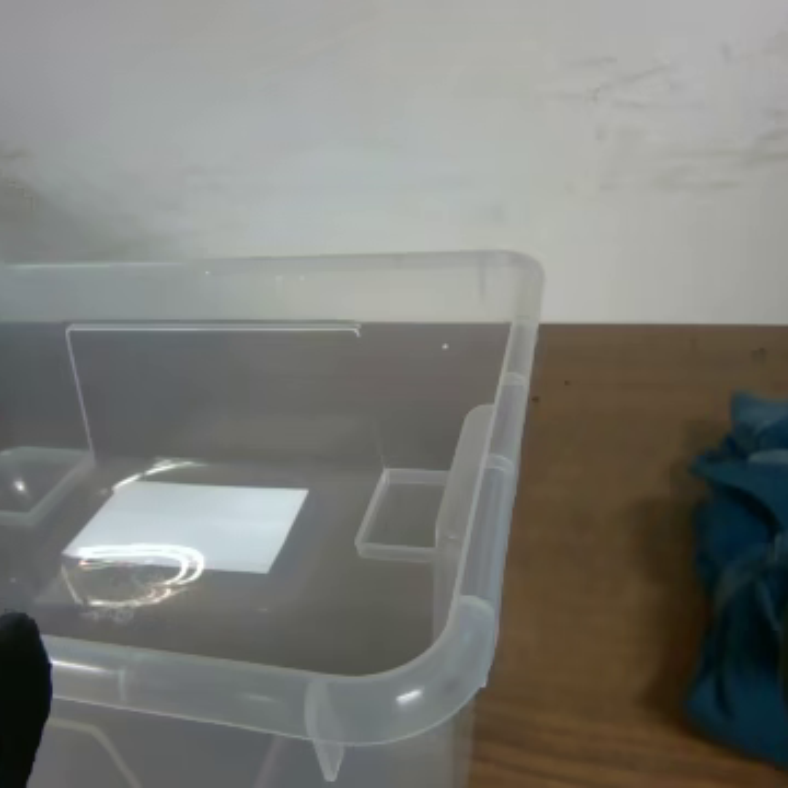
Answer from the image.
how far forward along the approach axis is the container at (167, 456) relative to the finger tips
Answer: 34.0 centimetres
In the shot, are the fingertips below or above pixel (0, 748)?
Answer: above
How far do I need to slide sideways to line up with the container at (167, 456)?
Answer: left: 14.6 centimetres
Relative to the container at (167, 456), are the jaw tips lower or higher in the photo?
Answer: lower
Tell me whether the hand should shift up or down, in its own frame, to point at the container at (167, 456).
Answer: down
